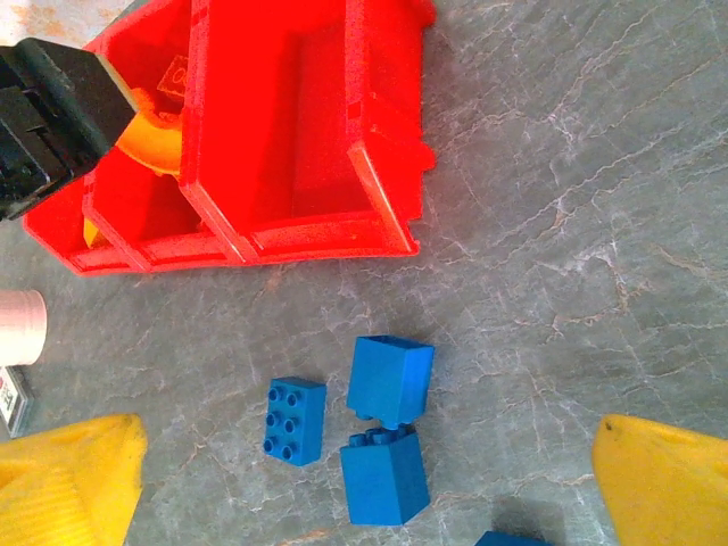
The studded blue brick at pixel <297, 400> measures 1.4 inches across.
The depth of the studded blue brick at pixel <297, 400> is 10.6 inches.
